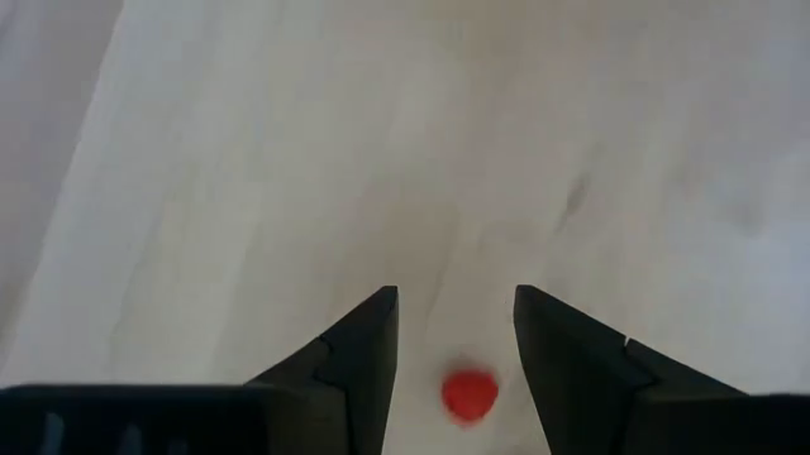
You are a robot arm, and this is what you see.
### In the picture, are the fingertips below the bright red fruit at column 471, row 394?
No.

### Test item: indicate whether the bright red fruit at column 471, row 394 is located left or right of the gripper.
Hmm, right.

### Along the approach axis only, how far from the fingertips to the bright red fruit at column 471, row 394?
2.7 in along the approach axis.

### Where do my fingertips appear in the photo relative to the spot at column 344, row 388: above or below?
In the photo, the fingertips are above the spot at column 344, row 388.

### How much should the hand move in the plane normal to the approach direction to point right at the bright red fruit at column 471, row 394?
The gripper should go 0.8 in right and 3.6 in down.

